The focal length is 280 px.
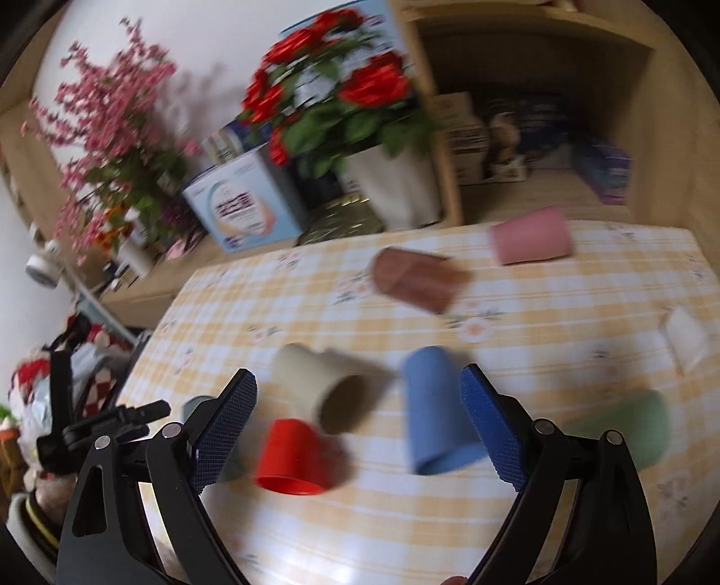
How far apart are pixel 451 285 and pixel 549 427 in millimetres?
302

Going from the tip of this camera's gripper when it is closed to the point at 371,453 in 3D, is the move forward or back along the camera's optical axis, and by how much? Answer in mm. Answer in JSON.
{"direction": "forward", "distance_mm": 114}

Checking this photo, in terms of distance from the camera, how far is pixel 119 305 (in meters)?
1.123

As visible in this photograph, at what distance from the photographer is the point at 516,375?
0.243 metres

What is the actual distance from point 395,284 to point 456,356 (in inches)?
4.39

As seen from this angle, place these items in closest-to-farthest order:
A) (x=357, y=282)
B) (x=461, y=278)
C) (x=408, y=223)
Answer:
(x=461, y=278) → (x=357, y=282) → (x=408, y=223)

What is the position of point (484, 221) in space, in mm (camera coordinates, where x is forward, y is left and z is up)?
(462, -240, 144)

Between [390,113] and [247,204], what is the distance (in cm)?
42.9

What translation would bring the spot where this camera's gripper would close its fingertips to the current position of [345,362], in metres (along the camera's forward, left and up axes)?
(0.202, 0.012, -0.040)

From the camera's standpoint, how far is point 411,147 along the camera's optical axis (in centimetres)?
31.4

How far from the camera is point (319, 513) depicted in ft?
0.689

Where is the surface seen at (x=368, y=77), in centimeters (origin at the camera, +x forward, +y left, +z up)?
(25.6, -1.6, 26.7)

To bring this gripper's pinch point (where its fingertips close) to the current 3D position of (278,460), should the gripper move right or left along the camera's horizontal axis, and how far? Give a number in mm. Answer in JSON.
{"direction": "left", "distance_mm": 68}

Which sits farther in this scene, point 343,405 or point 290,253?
point 290,253

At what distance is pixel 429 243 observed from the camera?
43.1 centimetres

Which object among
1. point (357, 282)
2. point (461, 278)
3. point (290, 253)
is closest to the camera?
point (461, 278)

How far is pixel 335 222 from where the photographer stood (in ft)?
2.091

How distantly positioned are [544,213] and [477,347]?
0.665 feet

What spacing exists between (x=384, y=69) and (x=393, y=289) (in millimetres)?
282

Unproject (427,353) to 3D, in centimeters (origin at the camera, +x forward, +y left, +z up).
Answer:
(24.2, -6.5, -4.9)

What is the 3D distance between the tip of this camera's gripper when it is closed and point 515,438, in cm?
7.9

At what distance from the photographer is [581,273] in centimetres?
28.7

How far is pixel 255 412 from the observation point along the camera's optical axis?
12.51 inches

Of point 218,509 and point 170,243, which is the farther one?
point 170,243

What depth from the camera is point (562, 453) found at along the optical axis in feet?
0.178

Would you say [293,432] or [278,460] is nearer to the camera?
[278,460]

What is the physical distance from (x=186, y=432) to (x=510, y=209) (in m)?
0.575
